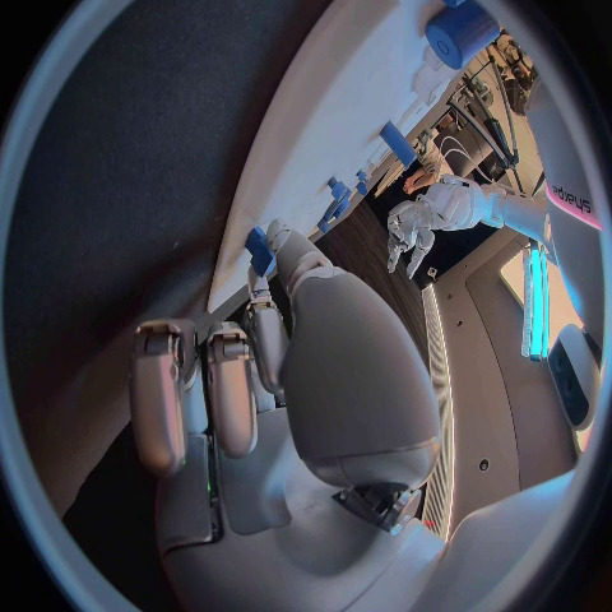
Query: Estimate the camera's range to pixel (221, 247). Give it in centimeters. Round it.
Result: 11 centimeters
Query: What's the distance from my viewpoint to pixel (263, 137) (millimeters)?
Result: 63 millimeters
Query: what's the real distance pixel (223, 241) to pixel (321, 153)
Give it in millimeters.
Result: 76 millimeters
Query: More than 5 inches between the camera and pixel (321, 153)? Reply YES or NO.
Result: NO
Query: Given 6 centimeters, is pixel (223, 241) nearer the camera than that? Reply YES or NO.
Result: NO
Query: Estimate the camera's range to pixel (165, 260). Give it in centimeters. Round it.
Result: 7 centimeters
